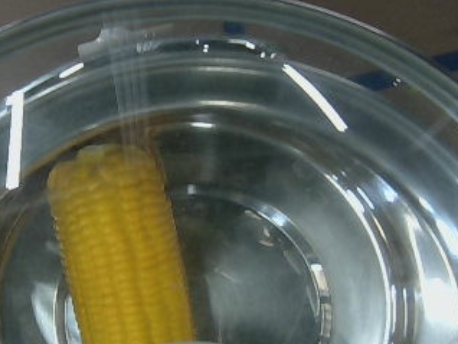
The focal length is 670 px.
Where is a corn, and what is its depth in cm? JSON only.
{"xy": [110, 206], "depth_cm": 26.4}
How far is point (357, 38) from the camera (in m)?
0.186
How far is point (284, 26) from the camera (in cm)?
18.9
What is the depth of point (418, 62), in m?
0.187
